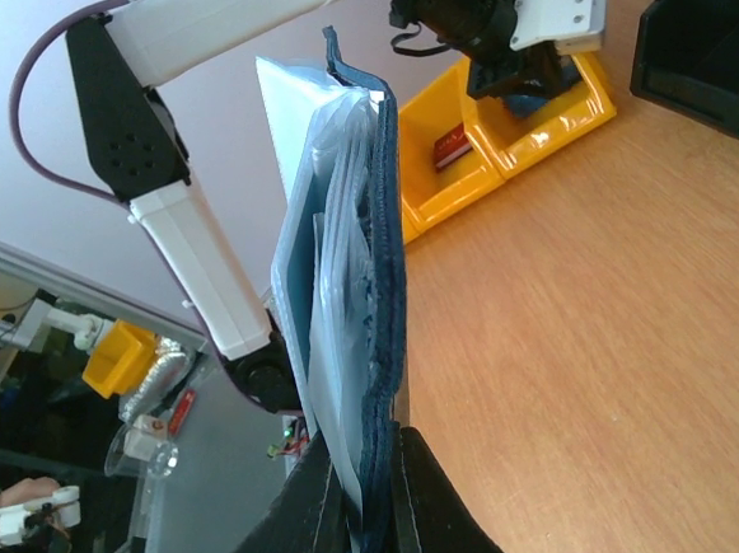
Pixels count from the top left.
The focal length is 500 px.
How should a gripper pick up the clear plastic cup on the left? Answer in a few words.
Gently, without crushing it.

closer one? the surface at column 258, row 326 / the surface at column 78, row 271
The surface at column 258, row 326.

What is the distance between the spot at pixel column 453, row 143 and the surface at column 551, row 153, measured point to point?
16.2 cm.

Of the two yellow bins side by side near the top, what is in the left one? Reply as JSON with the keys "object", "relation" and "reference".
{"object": "small red item", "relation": "in", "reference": "left yellow bin"}

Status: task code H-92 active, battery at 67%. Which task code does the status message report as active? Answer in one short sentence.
The active task code is H-92.

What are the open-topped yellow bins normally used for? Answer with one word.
Storage

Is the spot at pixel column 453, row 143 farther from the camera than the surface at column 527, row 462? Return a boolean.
True

